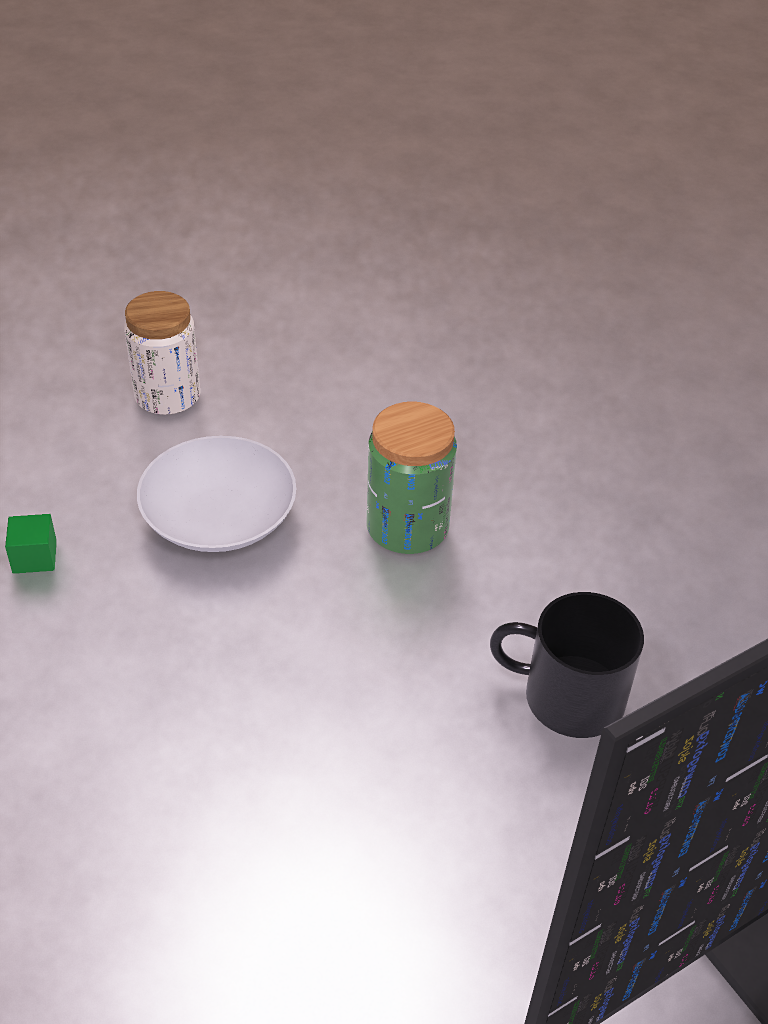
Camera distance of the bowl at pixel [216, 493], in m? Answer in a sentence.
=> The bowl at pixel [216, 493] sits about 1.24m away.
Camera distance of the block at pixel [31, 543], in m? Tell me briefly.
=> Roughly 1.14m from the viewpoint.
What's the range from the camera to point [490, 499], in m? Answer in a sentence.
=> Point [490, 499] sits about 1.25m away.
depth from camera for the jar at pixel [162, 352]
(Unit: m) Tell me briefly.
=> Close to 1.26m.
